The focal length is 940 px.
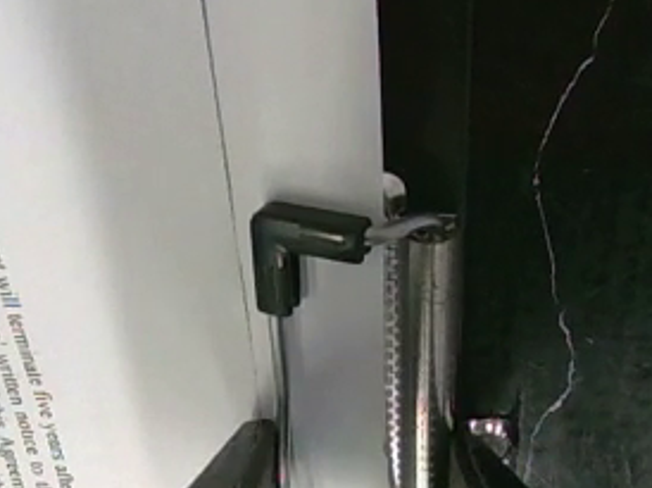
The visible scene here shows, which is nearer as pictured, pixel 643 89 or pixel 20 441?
pixel 643 89

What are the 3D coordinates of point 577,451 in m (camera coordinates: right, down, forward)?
(0.040, 0.033, 0.145)

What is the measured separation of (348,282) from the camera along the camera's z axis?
0.128 metres

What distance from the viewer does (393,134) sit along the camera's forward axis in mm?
120

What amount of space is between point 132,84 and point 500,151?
4.7 cm

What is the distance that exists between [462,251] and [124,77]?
0.161 feet

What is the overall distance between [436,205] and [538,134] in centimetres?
1.6

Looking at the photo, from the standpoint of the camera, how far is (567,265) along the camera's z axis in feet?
0.422

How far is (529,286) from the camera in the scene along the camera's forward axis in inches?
5.15

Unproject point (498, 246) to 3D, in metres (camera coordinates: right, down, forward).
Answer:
(0.024, 0.000, 0.128)

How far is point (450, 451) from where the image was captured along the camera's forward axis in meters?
0.137

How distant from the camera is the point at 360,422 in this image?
0.459 ft

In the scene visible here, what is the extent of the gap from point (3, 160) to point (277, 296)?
40 millimetres

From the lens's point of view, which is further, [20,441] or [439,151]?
[20,441]

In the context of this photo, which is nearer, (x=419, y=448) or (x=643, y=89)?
(x=643, y=89)

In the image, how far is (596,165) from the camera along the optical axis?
0.121 m

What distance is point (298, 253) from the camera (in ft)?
0.410

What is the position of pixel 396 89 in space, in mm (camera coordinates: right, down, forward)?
(9, -19, 117)

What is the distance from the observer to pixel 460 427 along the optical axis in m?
0.141

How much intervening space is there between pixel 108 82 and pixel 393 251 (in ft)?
0.136

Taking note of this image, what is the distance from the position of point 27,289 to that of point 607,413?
0.088m
